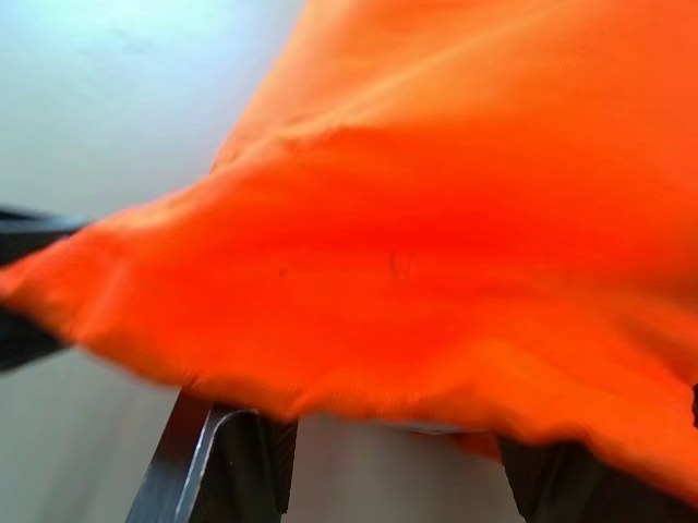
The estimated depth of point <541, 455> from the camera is 2.6 inches.
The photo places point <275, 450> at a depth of 2.8 inches.
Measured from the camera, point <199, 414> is 2.4 inches away.
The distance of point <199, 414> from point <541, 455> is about 2.1 inches.
